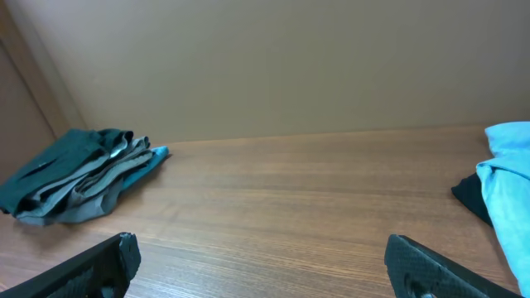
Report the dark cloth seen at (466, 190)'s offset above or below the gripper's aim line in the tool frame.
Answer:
The gripper should go 12.2 cm down.
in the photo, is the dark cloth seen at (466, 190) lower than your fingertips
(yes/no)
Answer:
No.
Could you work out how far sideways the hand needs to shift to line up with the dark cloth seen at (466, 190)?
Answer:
Best guess: 26.3 cm to the right.
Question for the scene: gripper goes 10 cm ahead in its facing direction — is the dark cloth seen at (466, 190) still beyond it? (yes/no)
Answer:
Yes
